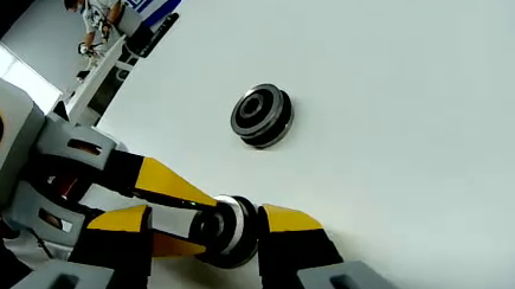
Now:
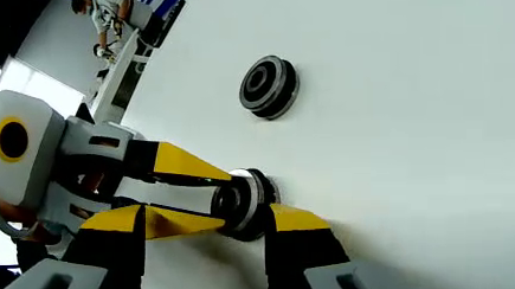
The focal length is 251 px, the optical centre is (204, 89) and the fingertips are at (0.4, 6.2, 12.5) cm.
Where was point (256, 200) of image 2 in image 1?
[241, 229]
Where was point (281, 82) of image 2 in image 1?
[277, 112]
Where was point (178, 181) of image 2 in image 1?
[158, 200]
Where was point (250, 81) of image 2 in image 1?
[244, 106]
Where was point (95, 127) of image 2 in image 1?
[75, 129]
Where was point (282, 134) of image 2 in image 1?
[273, 162]
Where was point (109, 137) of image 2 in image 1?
[90, 143]
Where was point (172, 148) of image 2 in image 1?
[157, 165]
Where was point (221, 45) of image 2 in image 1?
[214, 66]
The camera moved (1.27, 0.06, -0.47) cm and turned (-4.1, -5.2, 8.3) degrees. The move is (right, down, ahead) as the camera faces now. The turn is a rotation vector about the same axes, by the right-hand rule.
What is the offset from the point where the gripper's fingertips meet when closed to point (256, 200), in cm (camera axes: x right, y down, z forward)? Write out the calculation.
Match in image 1: (241, 229)
Lens distortion: too large to triangulate
Depth by eye: about 12.0 cm
Right of the camera: about 2.7 cm
Down from the camera: about 5.8 cm
Offset = (right, down, depth) - fingertips = (2.7, 5.8, 12.0) - (0.4, 6.2, 12.5) = (2.3, -0.4, -0.5) cm
Would closing now pinch that exact spot? maybe
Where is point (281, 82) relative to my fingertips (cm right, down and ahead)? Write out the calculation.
Match in image 1: (277, 112)
Lens distortion: small
With the camera's turn undone = (277, 112) rotated by (4.1, 5.2, -8.3) degrees = (304, 82)
Parallax in x = 304 - 281 = 23 px
Pixels from centre = 304 - 204 = 100 px
Depth = (focal length * move right - pixels from centre * move ahead) / parallax = (251 * 1.27 - 100 * (-0.47)) / 23 = (318.77 - (-47)) / 23 = 365.77 / 23 = 15.9 cm
Right of the camera = (x - centre x) * depth / focal length = (281 - 204) * 15.9 / 251 = 4.9 cm
Down from the camera = (y - centre y) * depth / focal length = (82 - 89) * 15.9 / 251 = -0.4 cm
Offset = (right, down, depth) - fingertips = (4.9, -0.4, 15.9) - (0.4, 6.2, 12.5) = (4.5, -6.6, 3.4) cm
Would closing now pinch that exact spot? no
